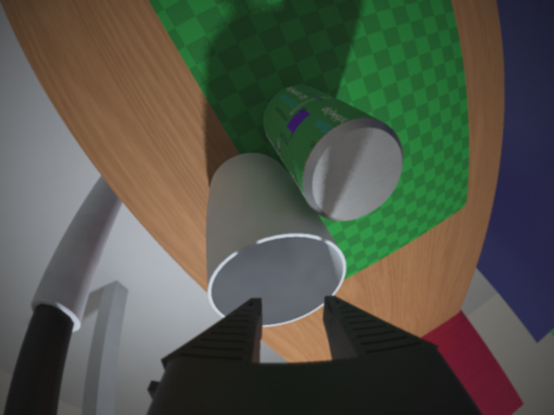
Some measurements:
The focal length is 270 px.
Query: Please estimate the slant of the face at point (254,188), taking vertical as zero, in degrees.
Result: 1 deg.
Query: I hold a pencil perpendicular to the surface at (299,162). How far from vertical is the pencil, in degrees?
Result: 90 deg.
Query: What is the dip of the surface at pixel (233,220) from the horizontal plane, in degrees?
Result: 90 deg.
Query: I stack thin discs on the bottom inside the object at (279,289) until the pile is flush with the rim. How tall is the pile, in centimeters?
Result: 13 cm.
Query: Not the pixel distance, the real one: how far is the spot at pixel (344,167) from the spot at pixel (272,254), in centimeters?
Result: 14 cm.
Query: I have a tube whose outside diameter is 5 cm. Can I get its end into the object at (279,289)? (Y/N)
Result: Y.
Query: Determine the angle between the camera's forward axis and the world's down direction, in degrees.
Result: 36 deg.
